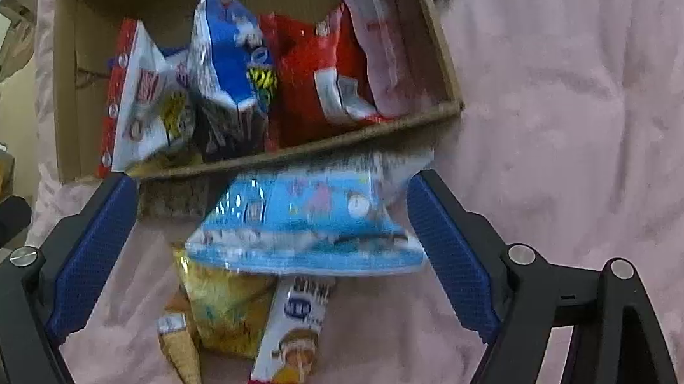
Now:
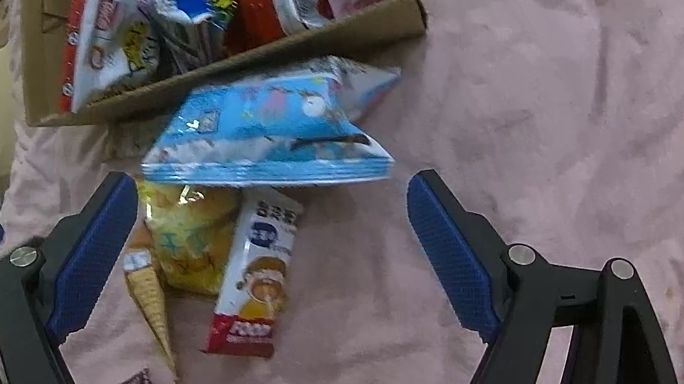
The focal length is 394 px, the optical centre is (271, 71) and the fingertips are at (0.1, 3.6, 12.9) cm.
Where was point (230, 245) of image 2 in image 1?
[266, 317]
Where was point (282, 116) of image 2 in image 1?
[327, 213]
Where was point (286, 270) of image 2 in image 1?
[317, 339]
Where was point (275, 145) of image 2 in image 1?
[320, 240]
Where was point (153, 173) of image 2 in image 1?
[197, 254]
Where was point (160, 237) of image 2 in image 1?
[199, 307]
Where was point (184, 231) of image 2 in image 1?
[223, 305]
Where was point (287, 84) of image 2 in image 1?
[333, 182]
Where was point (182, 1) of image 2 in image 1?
[225, 81]
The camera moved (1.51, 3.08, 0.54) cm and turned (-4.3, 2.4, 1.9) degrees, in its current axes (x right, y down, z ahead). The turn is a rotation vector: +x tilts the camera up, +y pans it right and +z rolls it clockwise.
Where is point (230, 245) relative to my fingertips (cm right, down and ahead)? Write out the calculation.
In image 1: (266, 317)
Lens distortion: too large to triangulate
Depth ≈ 20.2 cm
Right of the camera ≈ -2.3 cm
Down from the camera ≈ 9.7 cm
From the fingertips = (right, down, depth) - fingertips = (-2.3, 9.7, 20.2) - (0.1, 3.6, 12.9) = (-2.4, 6.1, 7.3) cm
Between the fingers? no
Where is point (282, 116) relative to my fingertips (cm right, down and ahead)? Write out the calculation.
In image 1: (327, 213)
Lens distortion: too large to triangulate
Depth ≈ 16.4 cm
Right of the camera = (x - centre x) * depth / focal length = (282 - 271) * 16.4 / 394 = 0.5 cm
Down from the camera = (y - centre y) * depth / focal length = (116 - 71) * 16.4 / 394 = 1.9 cm
From the fingertips = (right, down, depth) - fingertips = (0.5, 1.9, 16.4) - (0.1, 3.6, 12.9) = (0.4, -1.7, 3.5) cm
Between the fingers? no
